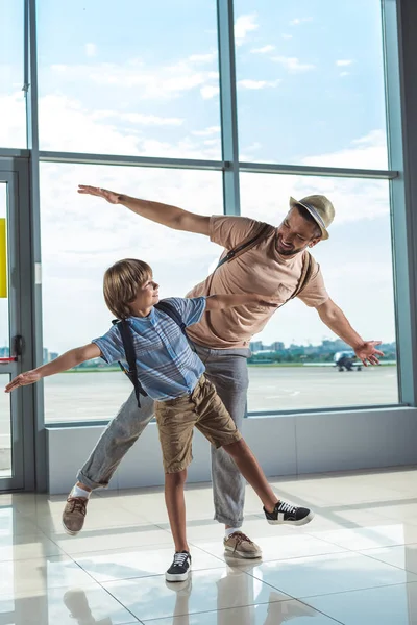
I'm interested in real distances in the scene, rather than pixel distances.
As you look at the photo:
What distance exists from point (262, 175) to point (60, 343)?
1834 millimetres

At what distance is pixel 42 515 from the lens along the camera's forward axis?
4.10 metres

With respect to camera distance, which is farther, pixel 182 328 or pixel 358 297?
pixel 358 297

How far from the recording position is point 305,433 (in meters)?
5.37

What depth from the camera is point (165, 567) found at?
9.94 ft

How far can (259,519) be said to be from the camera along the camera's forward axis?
388cm

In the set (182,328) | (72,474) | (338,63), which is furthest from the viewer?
(338,63)

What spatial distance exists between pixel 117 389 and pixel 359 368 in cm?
181

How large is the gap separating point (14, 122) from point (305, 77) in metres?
2.12

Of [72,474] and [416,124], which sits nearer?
[72,474]

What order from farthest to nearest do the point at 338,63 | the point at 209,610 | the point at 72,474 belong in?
the point at 338,63
the point at 72,474
the point at 209,610

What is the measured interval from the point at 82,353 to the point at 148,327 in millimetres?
279

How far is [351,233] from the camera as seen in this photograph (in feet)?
19.4

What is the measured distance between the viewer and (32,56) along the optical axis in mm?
5035

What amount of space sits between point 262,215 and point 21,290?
1752 mm

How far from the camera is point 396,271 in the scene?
5961 mm

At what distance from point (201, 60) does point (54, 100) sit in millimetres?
1083

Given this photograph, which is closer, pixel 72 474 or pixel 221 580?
pixel 221 580

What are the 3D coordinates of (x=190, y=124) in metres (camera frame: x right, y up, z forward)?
(-0.12, 1.29, 5.47)

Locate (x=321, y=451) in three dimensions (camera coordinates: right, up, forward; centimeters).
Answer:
(76, -94, 539)

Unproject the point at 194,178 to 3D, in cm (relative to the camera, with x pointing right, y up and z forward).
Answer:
(-10, 92, 547)

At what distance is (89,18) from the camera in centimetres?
529

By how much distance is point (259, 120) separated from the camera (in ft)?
18.5
